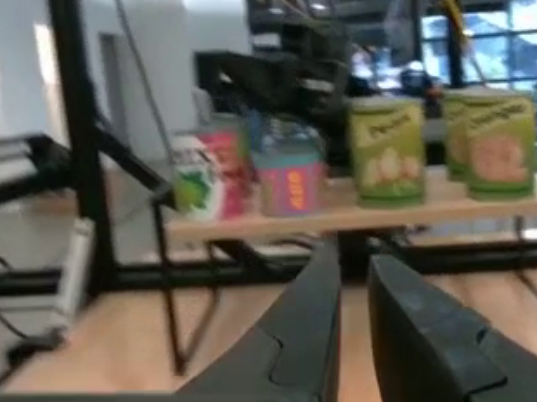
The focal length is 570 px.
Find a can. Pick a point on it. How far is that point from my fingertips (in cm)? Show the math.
Where the fingertips would meet: pixel (360, 275), depth: about 10.9 cm
Can: pixel (385, 116), depth: about 51.5 cm
Ahead = object depth - fingertip depth = 51.5 - 10.9 = 40.6 cm
Right of the fingertips: about 6.2 cm
Down from the fingertips: about -7.6 cm
Distance = sqrt(ahead^2 + right^2 + down^2) = sqrt(40.6^2 + 6.2^2 + (-7.6)^2) = 41.8 cm
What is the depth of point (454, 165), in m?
0.62
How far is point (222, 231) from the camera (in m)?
0.52
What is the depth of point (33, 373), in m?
0.57
